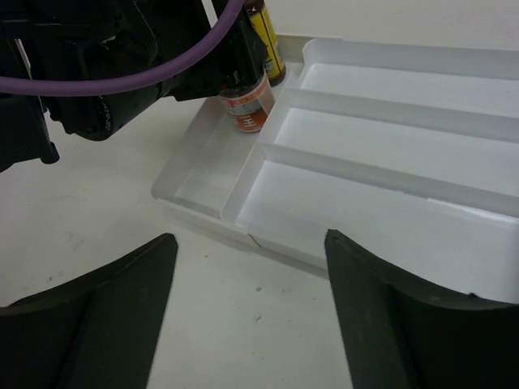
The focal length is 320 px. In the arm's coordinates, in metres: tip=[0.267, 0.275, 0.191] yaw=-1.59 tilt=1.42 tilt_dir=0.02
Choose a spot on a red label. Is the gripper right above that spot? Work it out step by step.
Red label: at (247, 105)
Where the gripper would land: (311, 310)
Gap right in the picture ~ -0.040 m
Gap up in the picture ~ 0.212 m
Picture right, in the arm's axes = (cos(yaw), sin(yaw)) = (cos(-1.59), sin(-1.59)) = (-0.019, -1.000)
Picture up, in the arm's axes = (-sin(yaw), cos(yaw)) = (1.000, -0.019)
Move = gap right * picture right + gap up * picture up = -0.040 * (-0.019, -1.000) + 0.212 * (1.000, -0.019) = (0.213, 0.036) m
New position = tip + move = (0.267, 0.275) + (0.213, 0.036) = (0.480, 0.311) m
Length of the move = sqrt(0.213**2 + 0.036**2) = 0.216 m
Lined up (within 0.02 m)? 0.216 >= 0.02, so no
